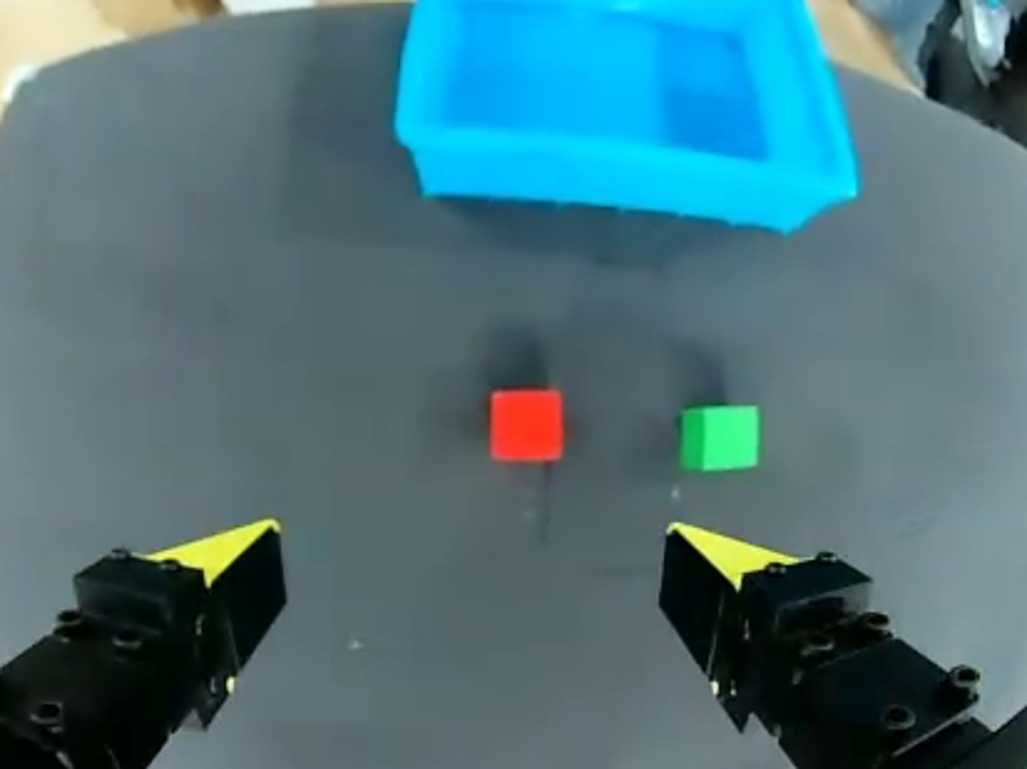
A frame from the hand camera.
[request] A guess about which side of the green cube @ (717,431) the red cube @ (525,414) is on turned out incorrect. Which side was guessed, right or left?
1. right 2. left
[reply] 1
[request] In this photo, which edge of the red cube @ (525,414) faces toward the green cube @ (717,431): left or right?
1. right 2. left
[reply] 1
